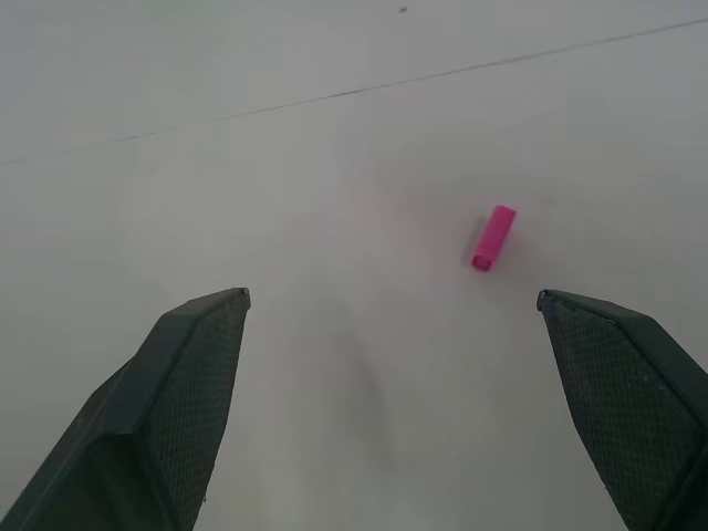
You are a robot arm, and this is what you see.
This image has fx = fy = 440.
camera-to-point at (353, 349) distance:
16.9 cm
the point at (670, 445) camera distance:
6.0 cm
Euclidean distance the point at (472, 228) to the point at (353, 349):
8.2 cm
proximity winner the point at (472, 228) vs the point at (200, 389):
the point at (200, 389)
sensor-to-point at (617, 309) distance:
8.0 cm
